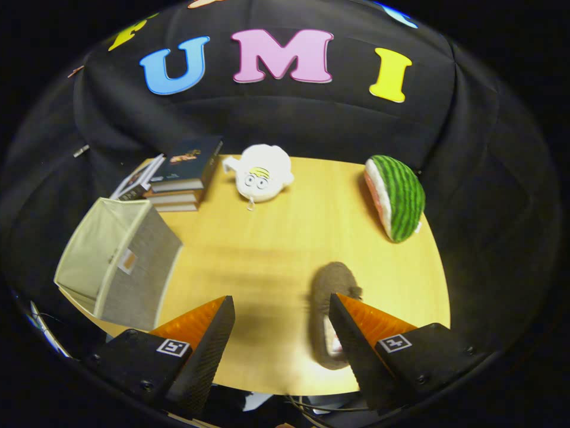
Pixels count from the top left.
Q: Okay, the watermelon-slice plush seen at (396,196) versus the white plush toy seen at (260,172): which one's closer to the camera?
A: The watermelon-slice plush.
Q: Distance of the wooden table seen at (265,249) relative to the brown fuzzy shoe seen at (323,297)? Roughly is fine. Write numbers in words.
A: Nineteen centimetres.
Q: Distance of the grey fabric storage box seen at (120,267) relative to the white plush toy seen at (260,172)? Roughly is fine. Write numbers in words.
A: Forty-one centimetres.
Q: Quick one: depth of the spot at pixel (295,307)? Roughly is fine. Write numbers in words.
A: Thirty-two centimetres.
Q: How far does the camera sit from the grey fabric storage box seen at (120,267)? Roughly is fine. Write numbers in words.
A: Twenty-two centimetres.
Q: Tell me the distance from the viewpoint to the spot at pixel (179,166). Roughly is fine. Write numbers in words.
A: Forty-nine centimetres.
